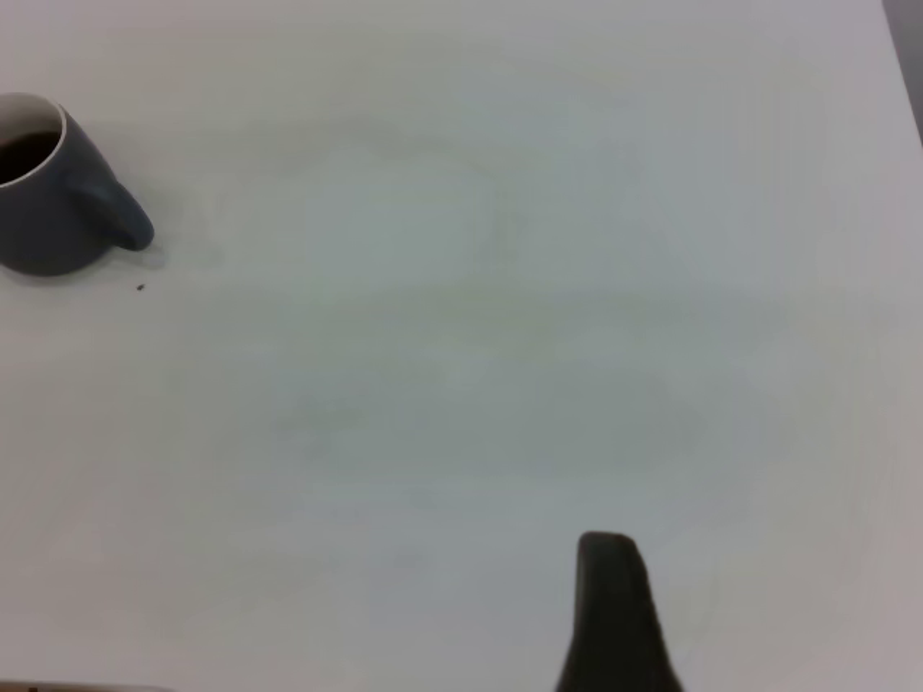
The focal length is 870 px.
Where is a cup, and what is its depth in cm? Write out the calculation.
Location: (65, 208)
Opposite edges: (77, 124), (77, 270)
Span in pixels = 270 − 124 = 146 px
Physical span ≈ 9.4 cm
Distance from the camera = focal length × physical span / span in pixels = 870 × 9.4 / 146 = 56.0 cm
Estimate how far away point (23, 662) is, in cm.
45.2
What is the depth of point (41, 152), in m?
0.574
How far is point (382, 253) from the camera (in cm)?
57.5
